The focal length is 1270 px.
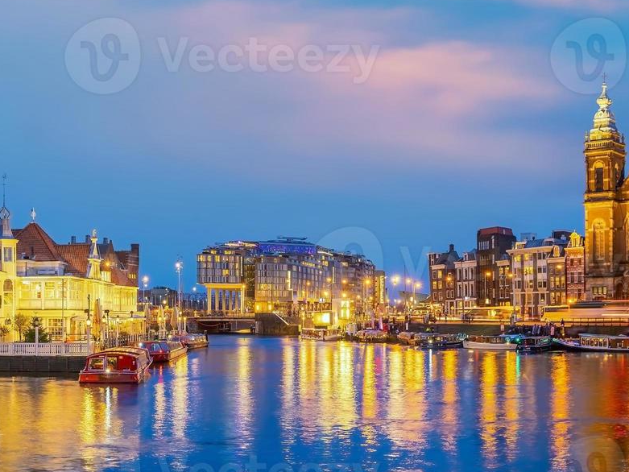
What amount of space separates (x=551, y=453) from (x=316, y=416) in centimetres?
1556

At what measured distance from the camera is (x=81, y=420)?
5038 centimetres

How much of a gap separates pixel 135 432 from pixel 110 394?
17.2m

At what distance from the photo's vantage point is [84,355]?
76.2m

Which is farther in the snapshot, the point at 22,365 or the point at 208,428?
the point at 22,365

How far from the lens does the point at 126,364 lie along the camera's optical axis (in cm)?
7039

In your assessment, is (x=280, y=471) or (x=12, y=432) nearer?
(x=280, y=471)

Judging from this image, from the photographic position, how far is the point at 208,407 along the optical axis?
57.5 metres

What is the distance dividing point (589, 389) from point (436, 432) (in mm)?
21272

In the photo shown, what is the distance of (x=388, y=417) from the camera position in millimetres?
52137

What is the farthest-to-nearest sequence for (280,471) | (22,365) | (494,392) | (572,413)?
(22,365), (494,392), (572,413), (280,471)

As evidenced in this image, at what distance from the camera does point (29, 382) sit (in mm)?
70239

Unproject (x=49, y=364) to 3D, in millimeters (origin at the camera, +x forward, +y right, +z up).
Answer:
(76047, -15174, -7463)

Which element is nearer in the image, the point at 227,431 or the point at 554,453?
the point at 554,453

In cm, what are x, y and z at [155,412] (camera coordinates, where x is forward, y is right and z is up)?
(5419, -655, -739)

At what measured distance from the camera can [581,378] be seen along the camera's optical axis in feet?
242

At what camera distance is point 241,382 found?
74.0 m

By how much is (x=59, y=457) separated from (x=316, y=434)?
33.7 feet

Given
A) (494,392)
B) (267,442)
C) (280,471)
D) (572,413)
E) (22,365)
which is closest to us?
(280,471)

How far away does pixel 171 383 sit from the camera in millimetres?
72449

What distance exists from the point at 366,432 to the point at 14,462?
13.5 metres

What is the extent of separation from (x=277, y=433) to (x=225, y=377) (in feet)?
108

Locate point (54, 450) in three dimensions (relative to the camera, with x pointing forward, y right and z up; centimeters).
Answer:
(4080, -800, -669)
